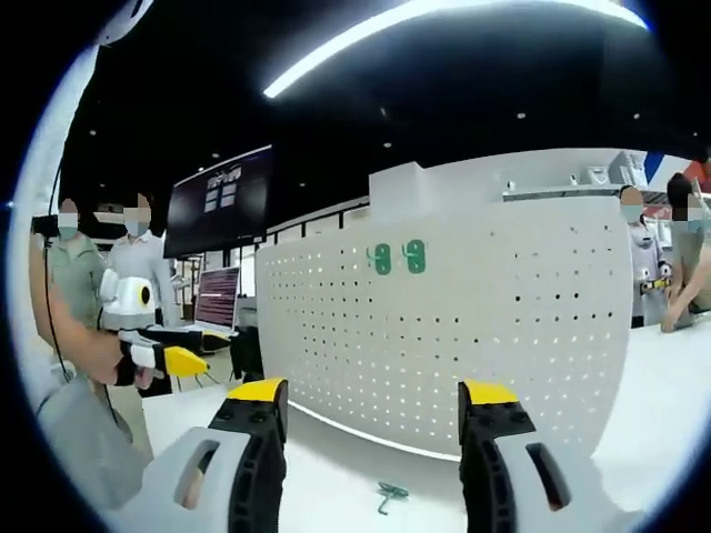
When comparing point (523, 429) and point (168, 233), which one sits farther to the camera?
point (168, 233)

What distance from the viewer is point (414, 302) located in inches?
12.18

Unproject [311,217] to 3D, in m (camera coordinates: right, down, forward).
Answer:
(-1.116, -1.122, 4.532)

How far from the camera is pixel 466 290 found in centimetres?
27.1

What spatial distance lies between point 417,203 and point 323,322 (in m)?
2.613

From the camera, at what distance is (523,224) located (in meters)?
0.229

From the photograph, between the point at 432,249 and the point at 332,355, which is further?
the point at 332,355

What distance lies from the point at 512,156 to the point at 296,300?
2.952 metres

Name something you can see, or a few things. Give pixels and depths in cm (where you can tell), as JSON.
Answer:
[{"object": "laptop", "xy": [216, 300], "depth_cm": 77.6}, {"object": "hook assembly", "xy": [388, 492]}, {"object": "dark screen", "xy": [223, 200], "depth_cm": 69.9}]

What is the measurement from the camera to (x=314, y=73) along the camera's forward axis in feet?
5.079

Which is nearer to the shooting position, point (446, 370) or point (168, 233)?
point (446, 370)

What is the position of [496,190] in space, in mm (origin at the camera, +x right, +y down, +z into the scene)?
(1497, -963, 2328)

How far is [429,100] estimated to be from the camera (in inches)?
72.42

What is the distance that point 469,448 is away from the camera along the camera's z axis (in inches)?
2.29

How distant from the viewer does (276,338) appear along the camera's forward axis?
492 millimetres

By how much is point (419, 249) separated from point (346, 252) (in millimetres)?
125

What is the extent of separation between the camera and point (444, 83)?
1584mm

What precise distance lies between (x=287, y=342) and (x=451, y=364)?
0.342 metres
